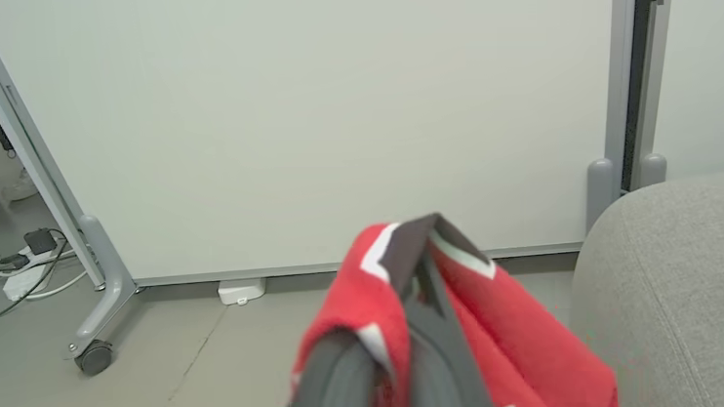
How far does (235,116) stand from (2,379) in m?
0.721

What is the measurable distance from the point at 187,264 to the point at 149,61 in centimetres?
40.6

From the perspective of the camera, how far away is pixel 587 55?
66.4 centimetres

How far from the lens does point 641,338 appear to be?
341 mm

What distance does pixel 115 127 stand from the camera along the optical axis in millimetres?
848

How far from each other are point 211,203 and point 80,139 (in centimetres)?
24.7

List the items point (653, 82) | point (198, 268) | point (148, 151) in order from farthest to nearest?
point (198, 268), point (148, 151), point (653, 82)

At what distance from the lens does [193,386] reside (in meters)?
0.832

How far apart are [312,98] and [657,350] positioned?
23.36 inches

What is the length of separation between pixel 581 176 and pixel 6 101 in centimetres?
98.4

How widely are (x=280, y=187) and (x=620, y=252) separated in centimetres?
58.4

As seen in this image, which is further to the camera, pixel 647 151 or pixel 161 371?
pixel 161 371

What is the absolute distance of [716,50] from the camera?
0.627 meters

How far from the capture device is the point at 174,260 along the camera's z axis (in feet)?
3.237

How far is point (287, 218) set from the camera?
2.918 ft

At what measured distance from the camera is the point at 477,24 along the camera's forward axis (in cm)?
66.9

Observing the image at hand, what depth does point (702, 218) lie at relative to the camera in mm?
391

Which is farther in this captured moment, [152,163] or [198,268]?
[198,268]

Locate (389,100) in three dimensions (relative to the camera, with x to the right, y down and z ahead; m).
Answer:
(0.043, -0.159, 0.745)

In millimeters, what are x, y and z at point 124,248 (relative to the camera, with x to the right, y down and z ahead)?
(-479, 92, 990)

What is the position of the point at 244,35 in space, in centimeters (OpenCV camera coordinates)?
(-17.5, -24.9, 73.1)

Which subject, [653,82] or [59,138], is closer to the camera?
[653,82]

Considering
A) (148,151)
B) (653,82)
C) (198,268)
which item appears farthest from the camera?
(198,268)
